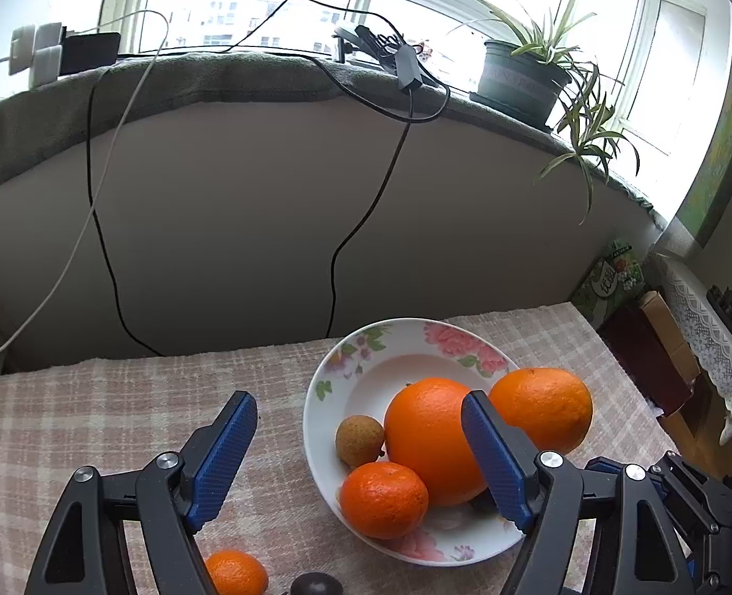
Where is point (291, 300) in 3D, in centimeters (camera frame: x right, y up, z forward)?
(-8.9, -0.3, 38.0)

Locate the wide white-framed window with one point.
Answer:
(260,10)

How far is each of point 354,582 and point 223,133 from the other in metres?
0.335

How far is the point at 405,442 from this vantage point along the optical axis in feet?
0.495

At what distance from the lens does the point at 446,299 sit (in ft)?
1.668

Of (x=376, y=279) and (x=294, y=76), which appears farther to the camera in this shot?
(x=376, y=279)

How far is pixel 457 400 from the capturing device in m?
0.156

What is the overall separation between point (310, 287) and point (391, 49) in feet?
1.077

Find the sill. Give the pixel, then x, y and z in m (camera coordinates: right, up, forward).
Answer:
[235,77], at (-0.104, 0.179, 0.199)

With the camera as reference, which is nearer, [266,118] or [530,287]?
[266,118]

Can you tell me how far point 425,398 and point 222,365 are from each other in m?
0.146

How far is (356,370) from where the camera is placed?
0.212m

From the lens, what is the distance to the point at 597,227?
56.3cm

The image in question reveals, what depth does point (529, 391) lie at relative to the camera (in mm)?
158

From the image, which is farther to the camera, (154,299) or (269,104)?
(154,299)

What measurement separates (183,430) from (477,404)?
0.575 ft

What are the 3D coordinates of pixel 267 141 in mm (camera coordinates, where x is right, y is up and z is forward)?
(-85, 138, 248)

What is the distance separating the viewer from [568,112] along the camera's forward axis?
0.248m

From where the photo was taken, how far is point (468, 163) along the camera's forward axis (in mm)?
344
